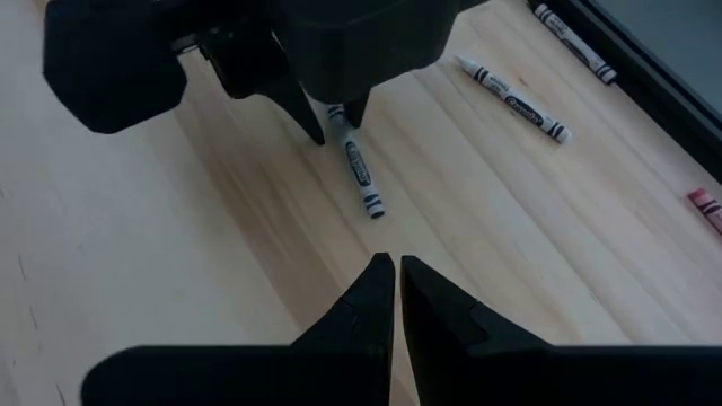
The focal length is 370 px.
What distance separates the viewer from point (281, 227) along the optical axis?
19.4cm

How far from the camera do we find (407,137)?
0.224 m

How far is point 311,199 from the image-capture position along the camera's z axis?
20.2 cm

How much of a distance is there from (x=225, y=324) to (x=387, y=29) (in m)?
0.147

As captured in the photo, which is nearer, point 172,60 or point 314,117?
point 172,60

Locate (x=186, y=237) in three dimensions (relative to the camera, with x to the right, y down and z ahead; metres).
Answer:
(-0.091, 0.016, 0.186)

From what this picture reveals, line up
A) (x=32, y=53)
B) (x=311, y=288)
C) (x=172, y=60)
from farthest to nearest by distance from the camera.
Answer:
(x=32, y=53)
(x=311, y=288)
(x=172, y=60)

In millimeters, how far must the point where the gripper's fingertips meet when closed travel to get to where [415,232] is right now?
94

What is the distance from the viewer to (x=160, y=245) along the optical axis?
0.183m

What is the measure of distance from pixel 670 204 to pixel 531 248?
0.338 feet

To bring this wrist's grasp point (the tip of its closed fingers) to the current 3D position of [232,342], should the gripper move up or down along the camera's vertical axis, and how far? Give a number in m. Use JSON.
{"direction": "down", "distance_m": 0.045}

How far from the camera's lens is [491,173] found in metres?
0.221

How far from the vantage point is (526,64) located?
259mm

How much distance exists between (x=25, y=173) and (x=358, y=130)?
0.177 metres

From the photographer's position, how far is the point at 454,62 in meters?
0.252

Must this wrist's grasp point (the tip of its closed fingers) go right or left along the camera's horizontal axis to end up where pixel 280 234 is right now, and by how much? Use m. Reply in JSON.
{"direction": "left", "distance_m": 0.055}

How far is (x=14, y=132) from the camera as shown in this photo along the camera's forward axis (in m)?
0.196

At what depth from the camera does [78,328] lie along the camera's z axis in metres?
0.165

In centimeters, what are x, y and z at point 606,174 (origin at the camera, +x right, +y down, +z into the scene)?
(15.2, -2.0, 23.1)

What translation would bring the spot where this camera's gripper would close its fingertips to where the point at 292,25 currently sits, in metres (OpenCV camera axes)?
(-0.028, -0.063, -0.020)

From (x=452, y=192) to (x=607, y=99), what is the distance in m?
0.142

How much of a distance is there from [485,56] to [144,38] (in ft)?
0.703

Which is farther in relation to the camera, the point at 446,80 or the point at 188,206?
the point at 446,80

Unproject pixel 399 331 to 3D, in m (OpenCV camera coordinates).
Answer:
(0.017, 0.061, 0.179)

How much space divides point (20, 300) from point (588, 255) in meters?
0.287

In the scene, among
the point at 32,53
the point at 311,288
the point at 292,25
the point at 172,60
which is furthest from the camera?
the point at 32,53
